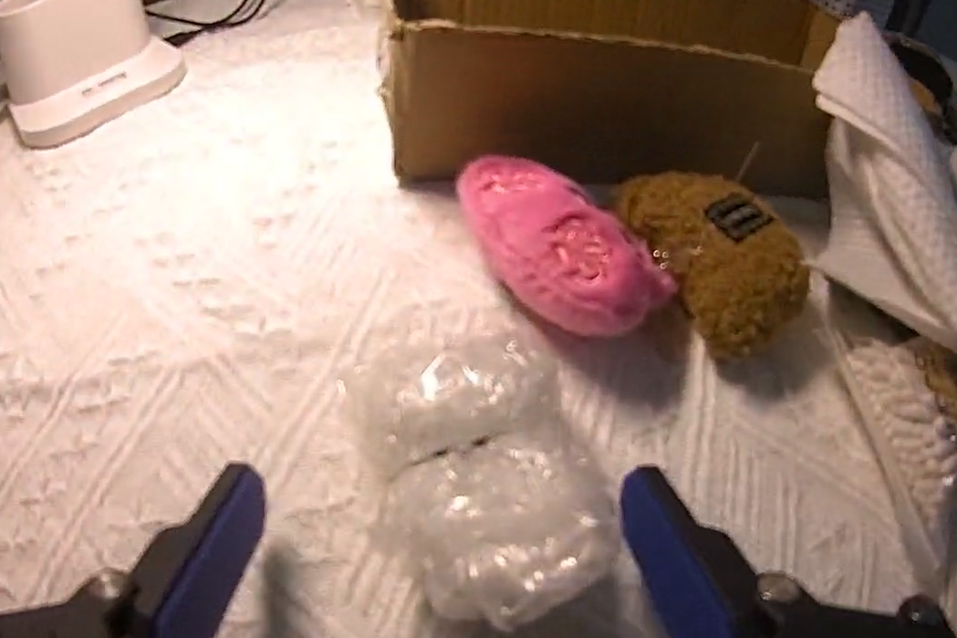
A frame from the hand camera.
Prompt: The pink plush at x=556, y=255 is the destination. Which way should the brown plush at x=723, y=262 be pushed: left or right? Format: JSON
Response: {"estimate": "left"}

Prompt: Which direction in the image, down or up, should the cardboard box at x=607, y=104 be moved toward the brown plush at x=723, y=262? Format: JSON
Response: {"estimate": "down"}

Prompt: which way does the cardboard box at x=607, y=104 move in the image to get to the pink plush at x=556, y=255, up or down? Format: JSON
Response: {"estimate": "down"}

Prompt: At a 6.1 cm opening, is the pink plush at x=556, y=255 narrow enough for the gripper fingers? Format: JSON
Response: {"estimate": true}

